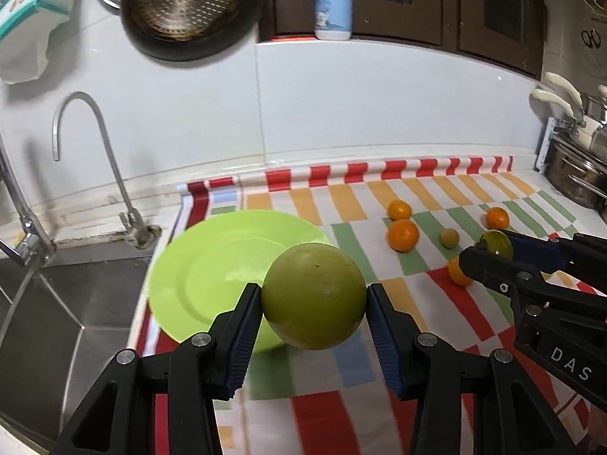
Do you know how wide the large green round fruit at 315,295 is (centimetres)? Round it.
4 cm

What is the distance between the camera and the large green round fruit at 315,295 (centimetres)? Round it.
10 cm

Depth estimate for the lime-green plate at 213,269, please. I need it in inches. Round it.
12 in

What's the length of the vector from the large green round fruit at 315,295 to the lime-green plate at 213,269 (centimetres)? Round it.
23 cm

